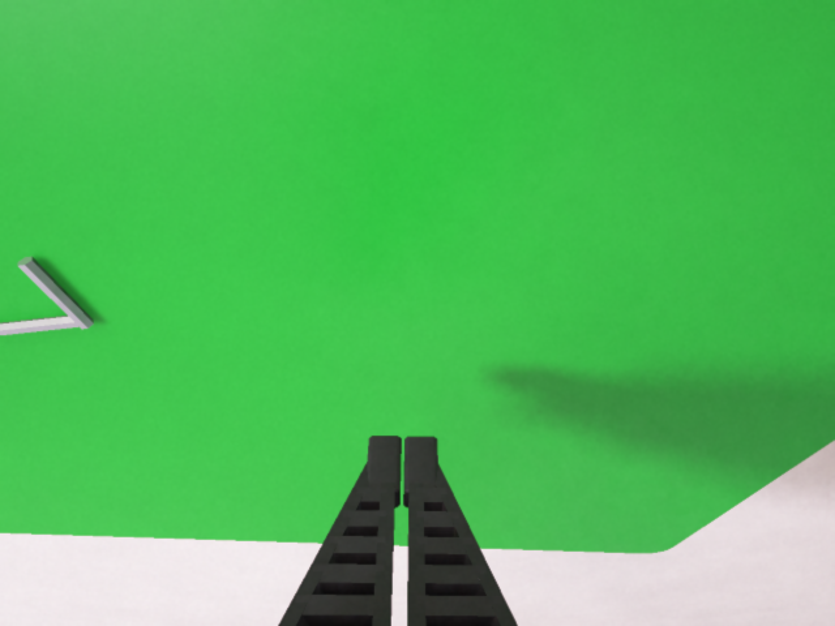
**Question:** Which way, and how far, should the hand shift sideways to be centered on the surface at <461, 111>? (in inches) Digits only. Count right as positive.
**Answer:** 0.5

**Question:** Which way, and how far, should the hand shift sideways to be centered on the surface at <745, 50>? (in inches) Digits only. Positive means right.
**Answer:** 2.4

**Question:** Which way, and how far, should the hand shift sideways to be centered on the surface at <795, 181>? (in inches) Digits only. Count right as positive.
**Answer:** 3.4

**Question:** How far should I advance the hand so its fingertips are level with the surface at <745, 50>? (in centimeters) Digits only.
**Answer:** 3.1

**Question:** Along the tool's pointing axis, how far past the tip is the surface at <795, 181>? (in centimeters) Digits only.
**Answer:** 3.1

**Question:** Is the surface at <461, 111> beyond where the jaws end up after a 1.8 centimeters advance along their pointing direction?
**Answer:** yes

